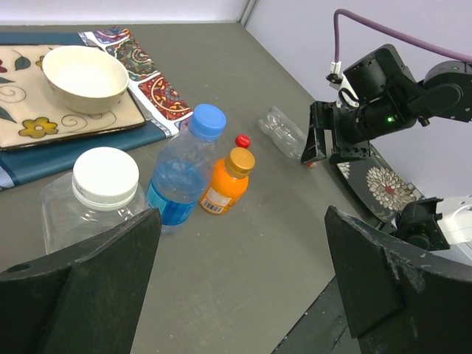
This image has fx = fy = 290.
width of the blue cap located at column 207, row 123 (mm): 30
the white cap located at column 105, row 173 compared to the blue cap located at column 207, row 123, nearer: white cap
